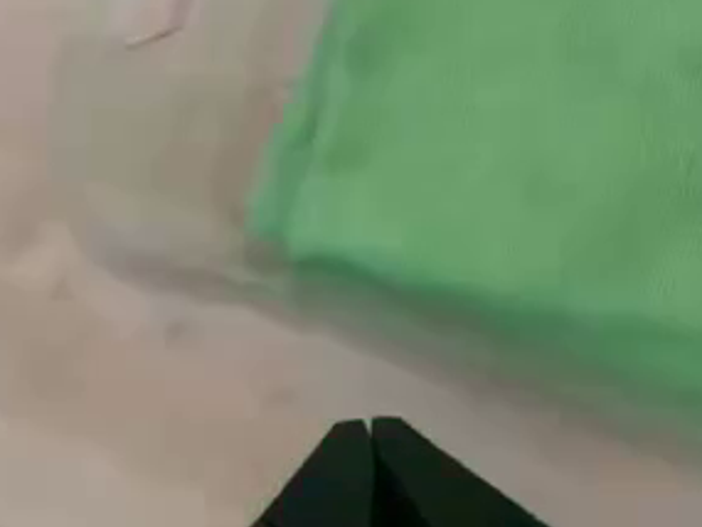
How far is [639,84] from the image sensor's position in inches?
8.54

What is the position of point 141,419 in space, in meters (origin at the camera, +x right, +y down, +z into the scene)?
(-0.077, 0.057, 0.282)

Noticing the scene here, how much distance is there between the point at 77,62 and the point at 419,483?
257mm

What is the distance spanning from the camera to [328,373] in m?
0.269

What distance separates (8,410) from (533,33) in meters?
0.227

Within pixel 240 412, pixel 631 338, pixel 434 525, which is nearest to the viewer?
pixel 434 525

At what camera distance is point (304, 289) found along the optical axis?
27.2 cm

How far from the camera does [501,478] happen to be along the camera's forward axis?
25.5 cm

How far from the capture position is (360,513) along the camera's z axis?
0.074m

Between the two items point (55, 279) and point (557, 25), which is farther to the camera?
point (55, 279)

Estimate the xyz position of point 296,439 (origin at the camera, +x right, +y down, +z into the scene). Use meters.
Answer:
(-0.019, 0.061, 0.270)

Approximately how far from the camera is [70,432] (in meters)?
0.288

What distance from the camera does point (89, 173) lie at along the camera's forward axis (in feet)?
0.954

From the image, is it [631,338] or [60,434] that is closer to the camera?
[631,338]

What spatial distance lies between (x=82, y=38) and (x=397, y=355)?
6.49 inches

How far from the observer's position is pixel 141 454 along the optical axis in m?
0.281

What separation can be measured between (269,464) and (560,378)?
0.101 m

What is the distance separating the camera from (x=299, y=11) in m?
0.276

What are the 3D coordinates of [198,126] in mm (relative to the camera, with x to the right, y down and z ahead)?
(-55, -48, 282)

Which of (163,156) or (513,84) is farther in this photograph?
(163,156)

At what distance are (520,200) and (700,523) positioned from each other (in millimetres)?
114

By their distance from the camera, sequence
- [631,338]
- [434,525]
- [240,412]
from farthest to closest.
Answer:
[240,412]
[631,338]
[434,525]
